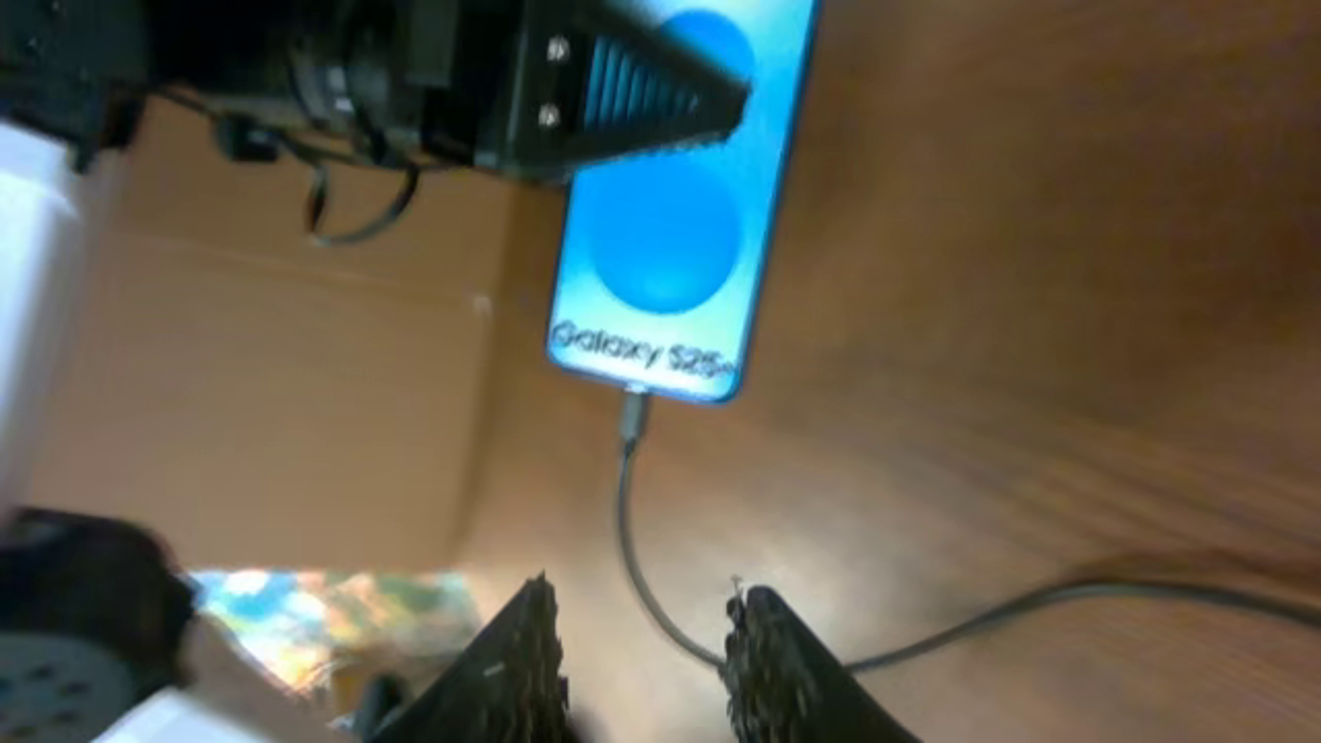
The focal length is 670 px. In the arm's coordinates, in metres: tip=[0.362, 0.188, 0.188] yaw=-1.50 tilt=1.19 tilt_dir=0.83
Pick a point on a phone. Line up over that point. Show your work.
Phone: pixel (671, 213)
Spot straight below the gripper: (1255, 604)
Error right in the picture: about -0.091 m
Error up in the picture: about 0.130 m
Picture right, in the arm's axes = (cos(yaw), sin(yaw)) = (cos(-1.50), sin(-1.50)) = (0.071, -0.997)
Picture up, in the arm's axes = (-sin(yaw), cos(yaw)) = (0.997, 0.071)
Move = error right * picture right + error up * picture up = -0.091 * (0.071, -0.997) + 0.130 * (0.997, 0.071) = (0.123, 0.100) m
New position = tip + move = (0.362, 0.188) + (0.123, 0.100) = (0.485, 0.288) m
Distance to move = sqrt(0.123^2 + 0.100^2) = 0.159 m
Lined up to begin with (within 0.02 m)? 0.159 >= 0.02, so no
